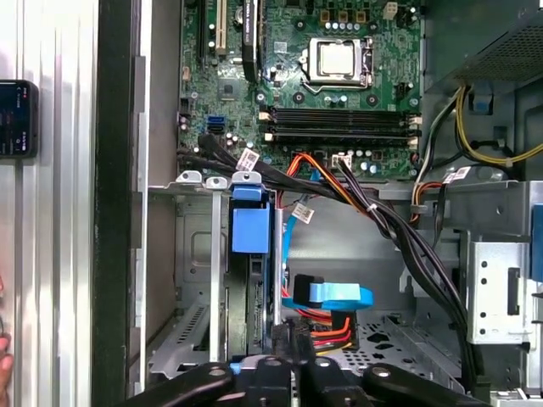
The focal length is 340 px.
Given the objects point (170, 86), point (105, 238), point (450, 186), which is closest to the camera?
point (105, 238)

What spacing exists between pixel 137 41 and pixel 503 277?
9.88 inches

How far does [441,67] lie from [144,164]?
11.34 inches

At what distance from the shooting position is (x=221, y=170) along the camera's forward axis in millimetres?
282

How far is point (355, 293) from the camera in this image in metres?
0.163

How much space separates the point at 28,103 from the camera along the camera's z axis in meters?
0.336

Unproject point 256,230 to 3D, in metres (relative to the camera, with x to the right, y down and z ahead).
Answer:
(-0.009, 0.014, 0.199)

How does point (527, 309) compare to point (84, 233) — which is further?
point (84, 233)

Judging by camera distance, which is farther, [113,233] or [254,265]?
[254,265]

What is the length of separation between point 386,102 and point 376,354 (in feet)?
0.788

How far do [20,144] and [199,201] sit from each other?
0.620 ft

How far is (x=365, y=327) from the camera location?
0.334m

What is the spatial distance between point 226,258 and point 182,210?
0.163 meters

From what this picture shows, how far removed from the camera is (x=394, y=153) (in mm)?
342

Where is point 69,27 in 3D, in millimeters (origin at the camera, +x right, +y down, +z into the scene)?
(-214, -190, 351)

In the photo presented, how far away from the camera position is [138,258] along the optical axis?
187 millimetres

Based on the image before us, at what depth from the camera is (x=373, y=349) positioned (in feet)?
0.930

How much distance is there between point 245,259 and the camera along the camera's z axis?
0.203m

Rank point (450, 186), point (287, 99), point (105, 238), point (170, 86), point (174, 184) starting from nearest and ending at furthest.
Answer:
point (105, 238), point (174, 184), point (450, 186), point (170, 86), point (287, 99)

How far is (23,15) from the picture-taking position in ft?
1.149

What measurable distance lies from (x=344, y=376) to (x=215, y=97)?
0.294 m

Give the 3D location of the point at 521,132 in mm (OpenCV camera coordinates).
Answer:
(260, -78, 346)

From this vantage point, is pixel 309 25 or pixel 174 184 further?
pixel 309 25
